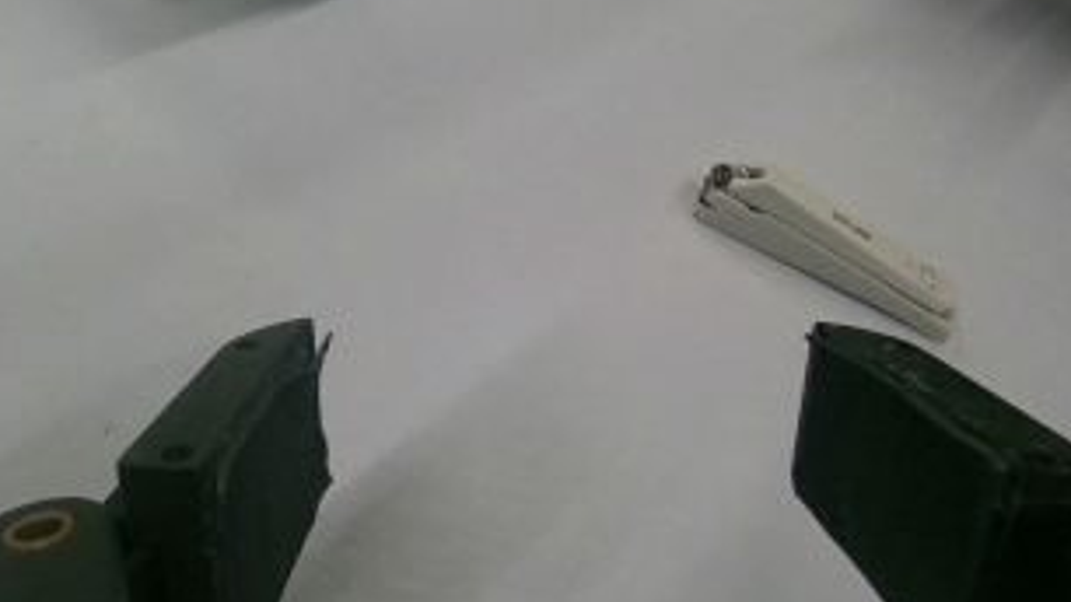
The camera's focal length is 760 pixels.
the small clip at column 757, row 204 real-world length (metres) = 0.07
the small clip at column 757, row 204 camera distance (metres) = 0.18
